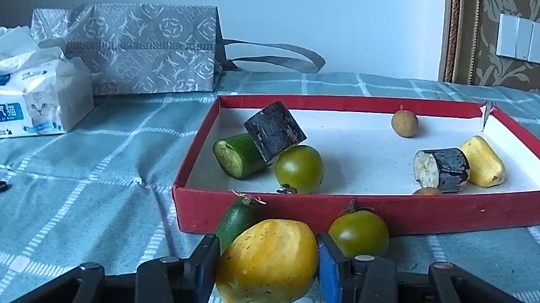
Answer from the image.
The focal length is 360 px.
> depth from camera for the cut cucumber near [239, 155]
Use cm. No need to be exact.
Estimated at 28 centimeters.
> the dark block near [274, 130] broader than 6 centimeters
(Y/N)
N.
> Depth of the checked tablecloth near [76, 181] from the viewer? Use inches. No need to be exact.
11 inches.
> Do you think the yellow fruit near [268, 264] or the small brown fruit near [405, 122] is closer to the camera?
That's the yellow fruit.
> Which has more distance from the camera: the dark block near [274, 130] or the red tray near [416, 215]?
The dark block is further.
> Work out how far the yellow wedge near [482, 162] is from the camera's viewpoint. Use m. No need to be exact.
0.27 meters.
